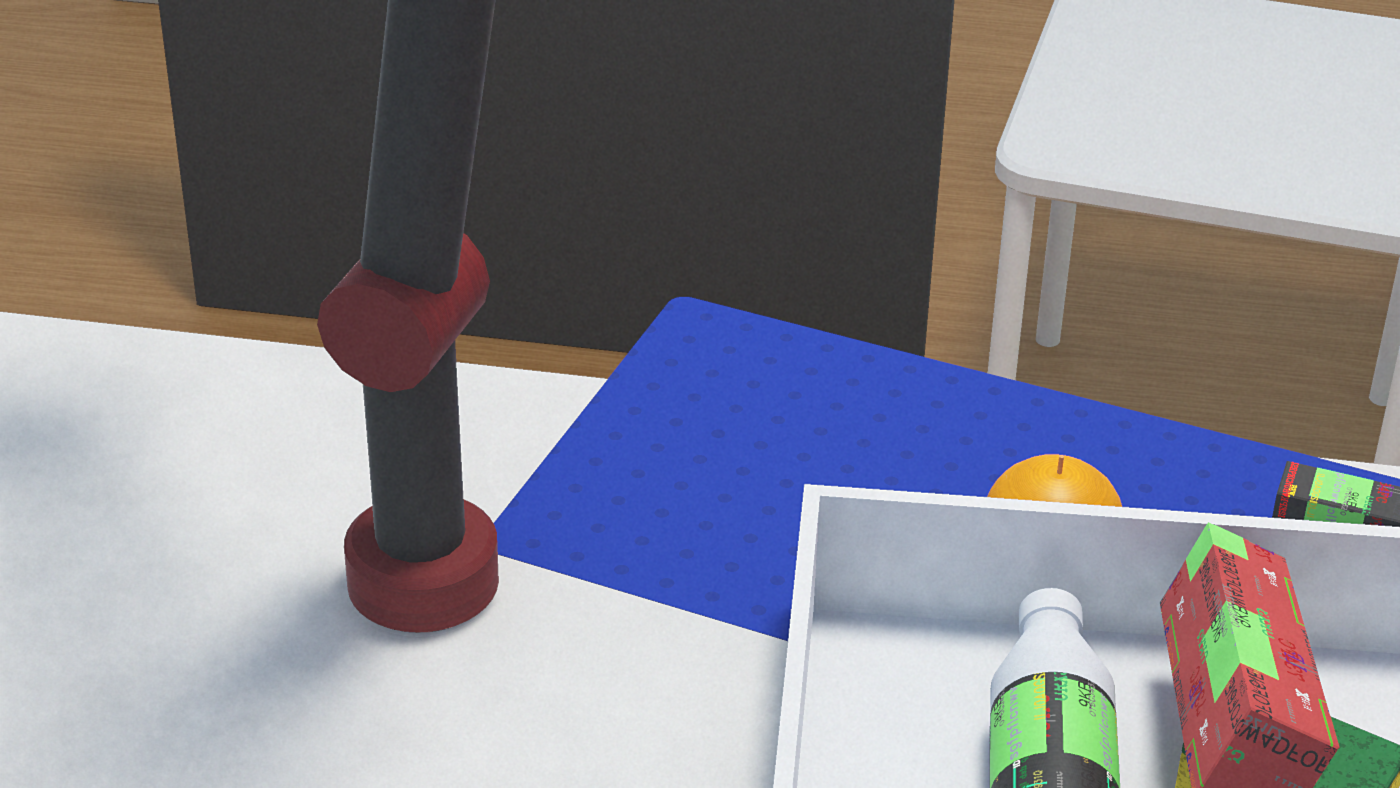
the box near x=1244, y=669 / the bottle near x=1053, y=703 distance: 4.0 in.
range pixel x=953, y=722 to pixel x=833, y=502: 4.7 in.
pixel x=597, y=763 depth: 45.2 in.
